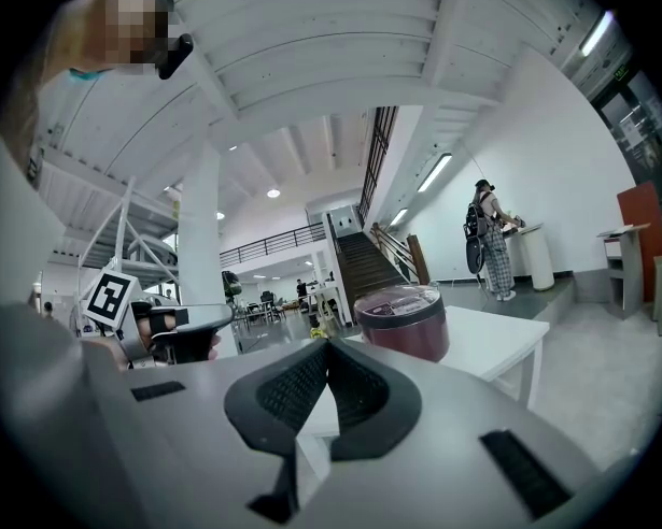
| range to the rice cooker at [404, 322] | 35 centimetres |
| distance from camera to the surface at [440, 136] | 190 centimetres |
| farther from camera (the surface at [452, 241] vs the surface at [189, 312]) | the surface at [452, 241] |
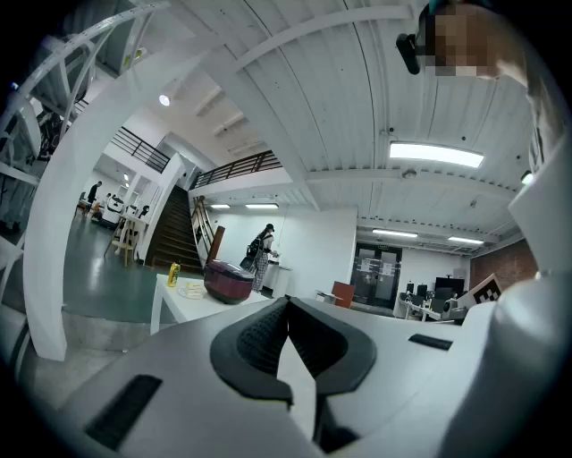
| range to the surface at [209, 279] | 77 centimetres |
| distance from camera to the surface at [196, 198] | 484 centimetres |
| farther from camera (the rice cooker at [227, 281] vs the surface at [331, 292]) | the surface at [331, 292] |
